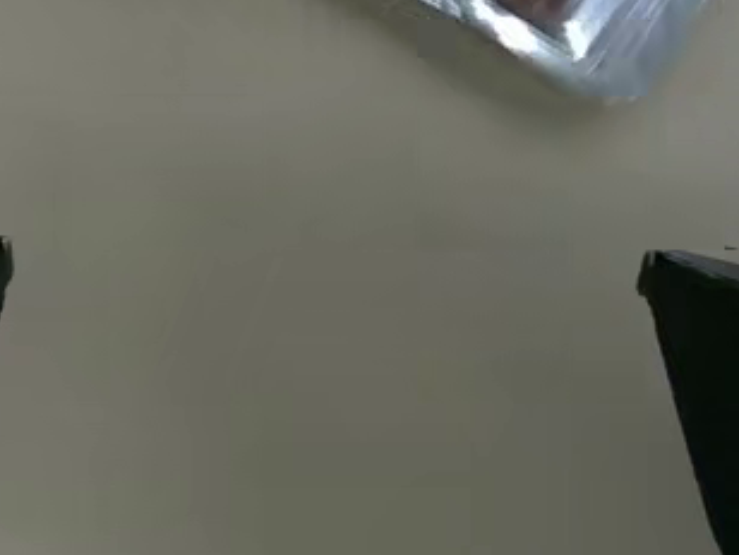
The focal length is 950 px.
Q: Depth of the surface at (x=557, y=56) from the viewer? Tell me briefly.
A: Somewhere near 258 mm.
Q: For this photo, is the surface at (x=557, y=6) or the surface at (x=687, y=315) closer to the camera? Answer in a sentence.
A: That's the surface at (x=687, y=315).
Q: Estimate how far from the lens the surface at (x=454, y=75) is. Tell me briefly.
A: Roughly 256 mm from the viewpoint.
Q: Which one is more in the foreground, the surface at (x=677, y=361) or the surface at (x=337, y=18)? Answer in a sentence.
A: That would be the surface at (x=677, y=361).
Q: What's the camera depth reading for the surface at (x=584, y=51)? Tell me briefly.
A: Approximately 261 mm.
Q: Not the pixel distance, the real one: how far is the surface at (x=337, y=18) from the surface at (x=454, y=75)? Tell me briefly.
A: Somewhere around 36 mm.
